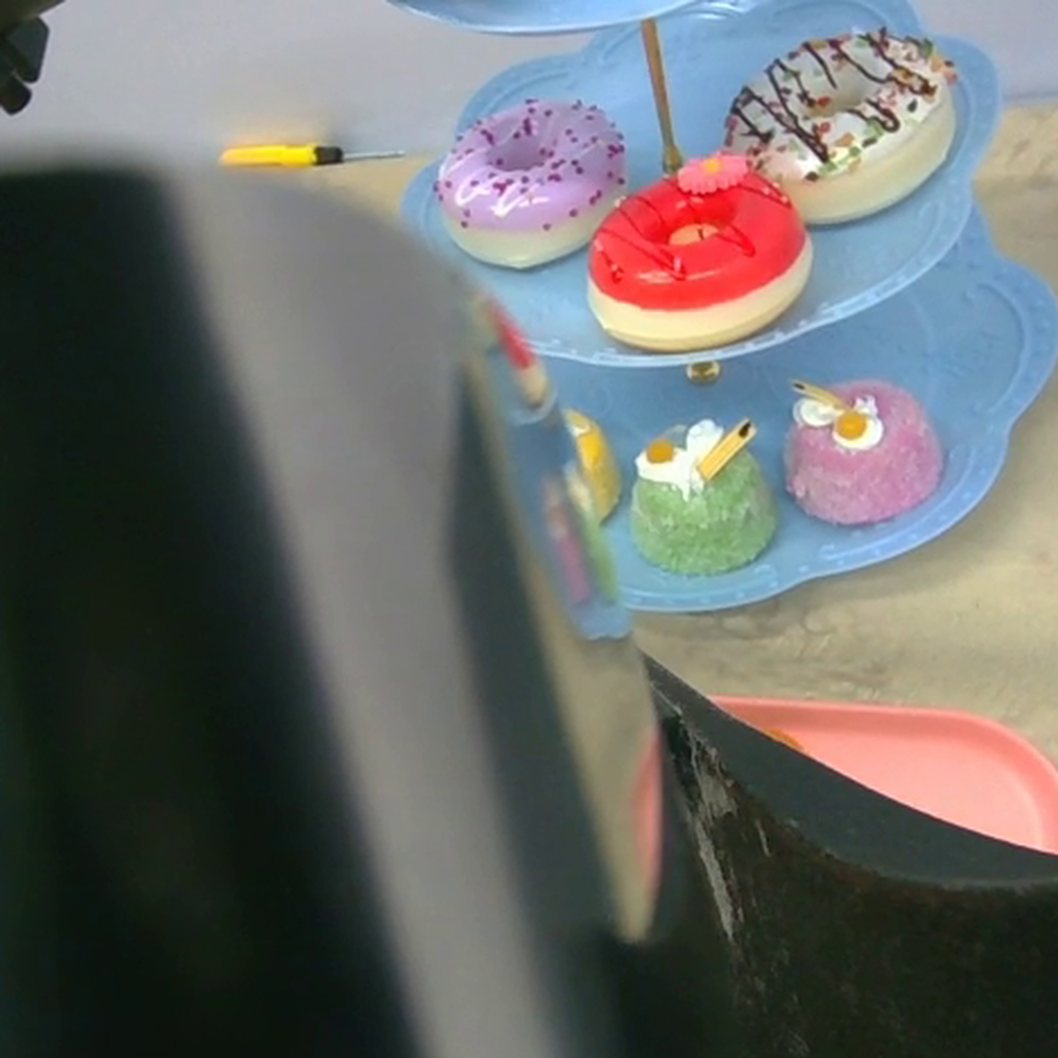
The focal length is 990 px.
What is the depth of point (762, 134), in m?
0.314
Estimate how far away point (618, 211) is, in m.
0.318
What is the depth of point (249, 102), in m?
0.648
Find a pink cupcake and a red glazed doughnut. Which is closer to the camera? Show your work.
Pink cupcake: pixel (862, 441), depth: about 34.8 cm
Red glazed doughnut: pixel (701, 249), depth: about 29.0 cm
Comparison: 29.0 < 34.8
Closer to the camera: red glazed doughnut
